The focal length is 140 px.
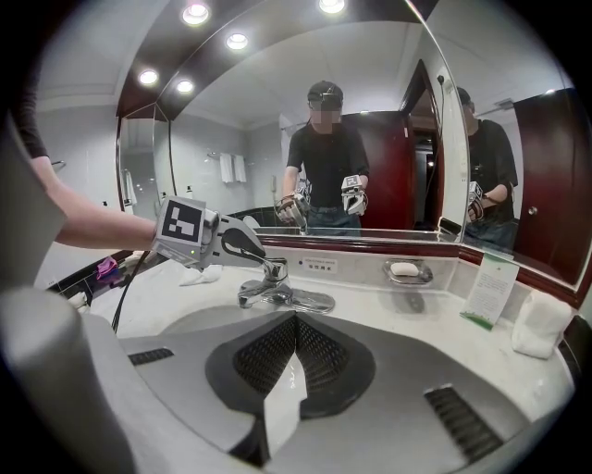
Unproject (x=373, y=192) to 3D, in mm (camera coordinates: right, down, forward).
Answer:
(794, -496, 1323)

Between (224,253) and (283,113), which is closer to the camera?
(224,253)

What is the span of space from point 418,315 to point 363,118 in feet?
5.63

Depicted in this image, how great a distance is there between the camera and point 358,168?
72.8cm

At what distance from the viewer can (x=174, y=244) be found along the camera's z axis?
0.15 m

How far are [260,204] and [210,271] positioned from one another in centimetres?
170.0

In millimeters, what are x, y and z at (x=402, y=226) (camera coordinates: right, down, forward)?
(1183, -147, 1353)

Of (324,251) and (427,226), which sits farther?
(427,226)

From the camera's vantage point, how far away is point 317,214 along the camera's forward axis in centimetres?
102.7

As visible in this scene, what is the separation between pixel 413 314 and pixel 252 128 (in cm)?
238.4

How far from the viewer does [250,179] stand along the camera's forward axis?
1.86 metres

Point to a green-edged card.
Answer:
(490, 287)

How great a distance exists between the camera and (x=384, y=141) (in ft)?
3.64

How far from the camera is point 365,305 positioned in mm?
286

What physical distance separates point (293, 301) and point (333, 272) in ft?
0.43

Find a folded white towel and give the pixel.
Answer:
(540, 324)

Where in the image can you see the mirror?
[370, 112]

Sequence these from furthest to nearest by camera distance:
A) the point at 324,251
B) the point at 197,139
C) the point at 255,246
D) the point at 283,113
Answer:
the point at 283,113 > the point at 197,139 > the point at 324,251 > the point at 255,246

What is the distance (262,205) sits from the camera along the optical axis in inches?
78.92

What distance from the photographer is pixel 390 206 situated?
131.8 cm
